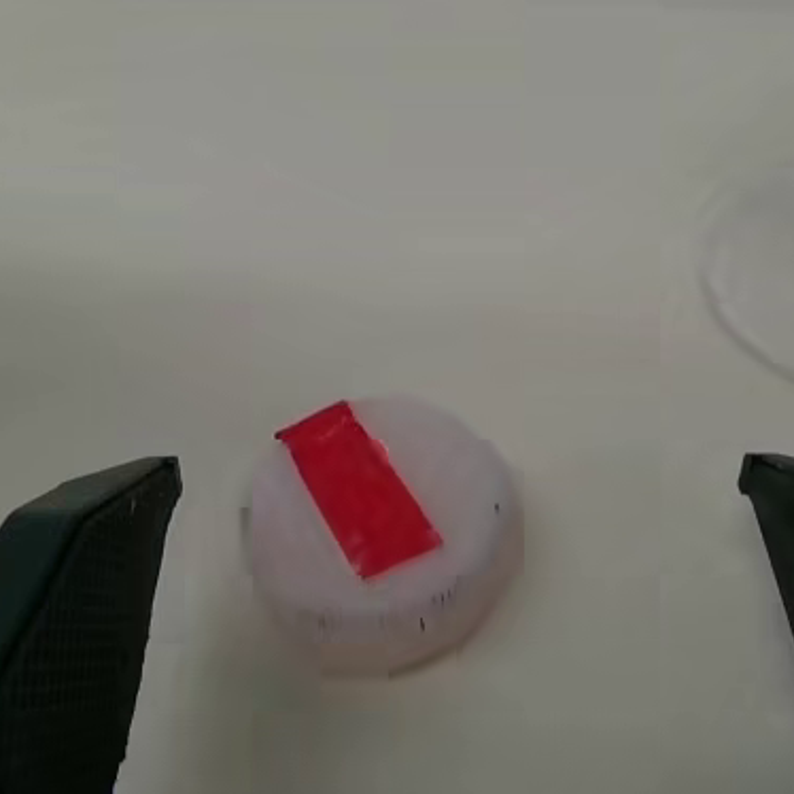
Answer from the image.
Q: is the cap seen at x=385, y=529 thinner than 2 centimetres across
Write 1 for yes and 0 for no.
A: 0
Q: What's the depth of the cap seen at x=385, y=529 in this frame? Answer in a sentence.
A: Looking through the camera, the cap seen at x=385, y=529 is about 4.2 inches away.
